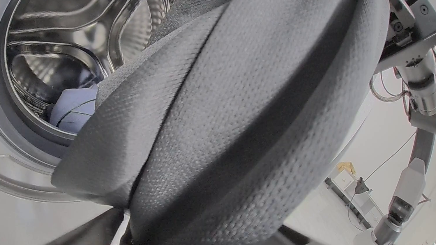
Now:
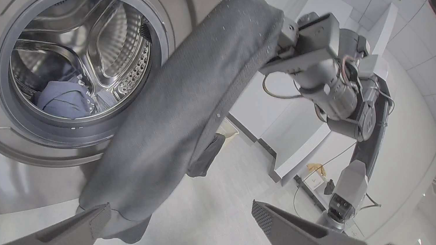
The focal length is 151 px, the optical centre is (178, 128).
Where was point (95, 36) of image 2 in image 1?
[117, 36]
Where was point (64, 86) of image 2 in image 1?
[82, 94]
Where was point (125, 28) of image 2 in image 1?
[150, 25]
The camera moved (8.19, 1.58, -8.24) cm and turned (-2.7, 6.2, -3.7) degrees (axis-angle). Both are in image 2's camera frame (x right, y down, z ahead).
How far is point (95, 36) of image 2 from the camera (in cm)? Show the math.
Match in image 1: (117, 36)
Lens distortion: too large to triangulate
Estimated depth: about 40.2 cm
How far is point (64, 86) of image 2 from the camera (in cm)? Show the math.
Match in image 1: (82, 94)
Lens distortion: too large to triangulate
Estimated depth: about 31.9 cm
